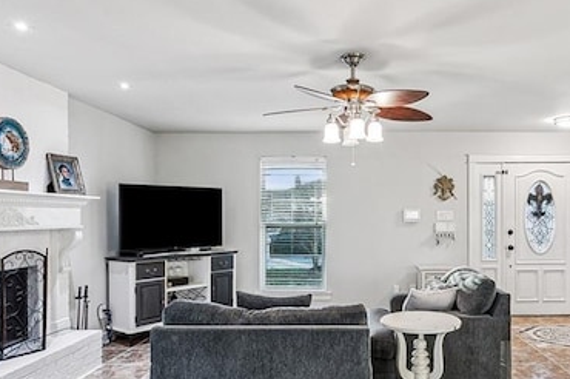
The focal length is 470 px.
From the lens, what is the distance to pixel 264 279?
6631mm

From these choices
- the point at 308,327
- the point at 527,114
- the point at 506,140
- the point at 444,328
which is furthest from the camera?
the point at 506,140

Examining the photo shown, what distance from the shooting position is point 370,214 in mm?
6376

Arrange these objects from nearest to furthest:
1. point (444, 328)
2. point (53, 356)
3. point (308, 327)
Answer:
point (308, 327), point (444, 328), point (53, 356)

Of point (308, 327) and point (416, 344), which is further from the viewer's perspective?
point (416, 344)

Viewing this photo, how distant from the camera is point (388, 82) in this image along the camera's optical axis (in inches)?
163

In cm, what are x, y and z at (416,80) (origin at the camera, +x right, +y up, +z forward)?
(117, 95, 406)

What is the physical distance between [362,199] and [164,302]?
2.83 metres

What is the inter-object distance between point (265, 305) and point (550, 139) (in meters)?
4.96

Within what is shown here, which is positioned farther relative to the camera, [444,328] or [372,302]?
[372,302]

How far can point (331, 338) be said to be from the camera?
2344 mm

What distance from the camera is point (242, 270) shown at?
6680 mm

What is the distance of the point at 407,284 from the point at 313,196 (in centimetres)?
178

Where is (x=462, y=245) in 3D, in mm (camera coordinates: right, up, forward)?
(2465, -777, 6139)

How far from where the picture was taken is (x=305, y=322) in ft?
8.02

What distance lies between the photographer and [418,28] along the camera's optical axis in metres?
2.92

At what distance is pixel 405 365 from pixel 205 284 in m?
3.41

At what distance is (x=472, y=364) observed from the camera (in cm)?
329

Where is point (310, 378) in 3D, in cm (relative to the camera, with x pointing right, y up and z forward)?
(14, -97, 235)

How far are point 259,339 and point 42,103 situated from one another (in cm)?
320

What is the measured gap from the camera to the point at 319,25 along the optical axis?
9.72 feet

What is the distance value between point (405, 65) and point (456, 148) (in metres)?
3.01

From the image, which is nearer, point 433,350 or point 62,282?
point 433,350
